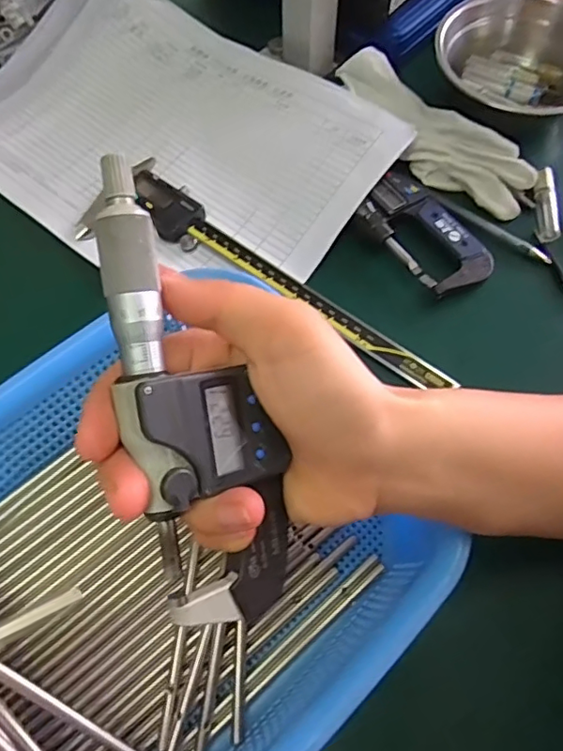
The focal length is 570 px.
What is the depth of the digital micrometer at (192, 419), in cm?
19.1
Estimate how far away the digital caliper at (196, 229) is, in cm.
37.6
